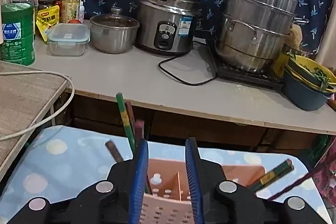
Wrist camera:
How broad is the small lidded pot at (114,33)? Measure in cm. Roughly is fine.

17 cm

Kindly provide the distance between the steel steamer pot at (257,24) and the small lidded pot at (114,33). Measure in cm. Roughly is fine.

49 cm

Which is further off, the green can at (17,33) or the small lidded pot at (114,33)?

the small lidded pot

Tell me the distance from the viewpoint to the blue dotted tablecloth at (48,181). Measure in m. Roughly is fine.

0.35 m

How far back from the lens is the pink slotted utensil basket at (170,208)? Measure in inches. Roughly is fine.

9 in

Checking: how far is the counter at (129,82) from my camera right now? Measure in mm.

649 mm

